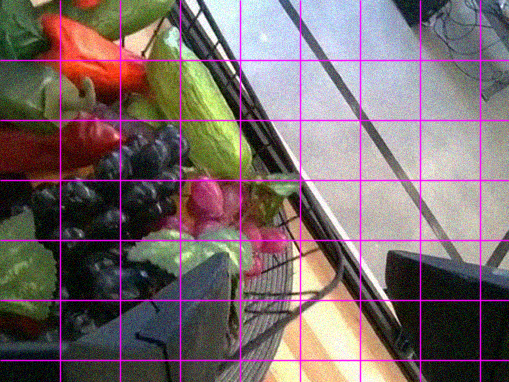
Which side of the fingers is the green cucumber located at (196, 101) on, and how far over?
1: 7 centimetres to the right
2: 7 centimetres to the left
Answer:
2
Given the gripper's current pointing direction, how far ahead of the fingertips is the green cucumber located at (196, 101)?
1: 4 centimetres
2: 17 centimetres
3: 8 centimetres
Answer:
2
